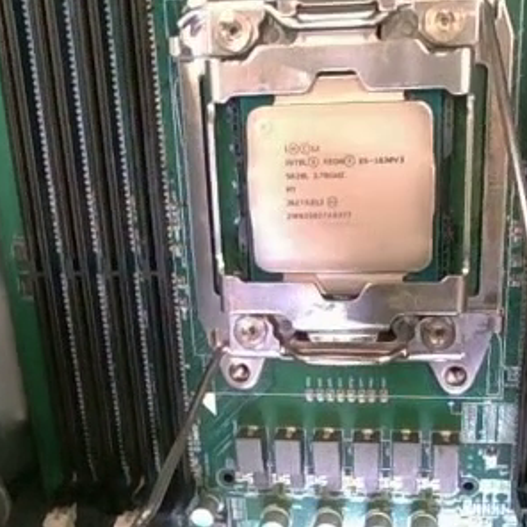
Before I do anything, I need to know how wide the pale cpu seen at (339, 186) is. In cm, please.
The pale cpu seen at (339, 186): about 4 centimeters.
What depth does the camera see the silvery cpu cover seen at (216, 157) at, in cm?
Estimated at 16 centimeters.
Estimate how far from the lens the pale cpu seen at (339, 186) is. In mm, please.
Close to 159 millimeters.
